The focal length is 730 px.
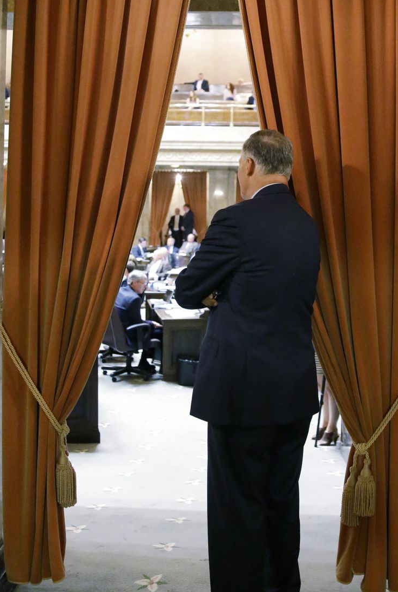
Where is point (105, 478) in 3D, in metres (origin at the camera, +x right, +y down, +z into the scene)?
(-0.56, 1.09, 4.56)

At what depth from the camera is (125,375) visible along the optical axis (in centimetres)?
760

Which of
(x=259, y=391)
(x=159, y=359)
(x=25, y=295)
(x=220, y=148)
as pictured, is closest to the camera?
(x=259, y=391)

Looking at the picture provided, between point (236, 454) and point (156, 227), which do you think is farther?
point (156, 227)

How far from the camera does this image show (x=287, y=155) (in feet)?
8.06

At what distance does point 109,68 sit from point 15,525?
1.75 m

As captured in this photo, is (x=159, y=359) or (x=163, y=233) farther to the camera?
(x=163, y=233)

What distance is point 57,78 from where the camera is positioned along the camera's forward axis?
2.77 m

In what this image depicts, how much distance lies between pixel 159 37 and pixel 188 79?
20.2 metres

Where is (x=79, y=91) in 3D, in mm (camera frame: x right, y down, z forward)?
(-452, -770, 2735)

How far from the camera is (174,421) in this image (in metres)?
5.96

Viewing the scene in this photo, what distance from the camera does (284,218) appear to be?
7.85 ft

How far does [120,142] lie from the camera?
2.71 metres

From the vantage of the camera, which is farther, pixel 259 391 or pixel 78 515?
pixel 78 515

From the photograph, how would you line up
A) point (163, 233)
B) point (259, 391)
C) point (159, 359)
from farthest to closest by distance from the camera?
point (163, 233)
point (159, 359)
point (259, 391)

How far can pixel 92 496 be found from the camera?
13.8 ft

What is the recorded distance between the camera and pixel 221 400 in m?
2.39

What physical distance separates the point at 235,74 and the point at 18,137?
798 inches

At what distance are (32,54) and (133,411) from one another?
394 centimetres

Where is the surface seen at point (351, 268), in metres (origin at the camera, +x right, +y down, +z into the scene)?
(0.56, -0.10, 2.70)

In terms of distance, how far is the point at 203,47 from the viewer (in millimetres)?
22149

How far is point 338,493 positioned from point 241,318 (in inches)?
89.6

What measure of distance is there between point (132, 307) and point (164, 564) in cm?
428
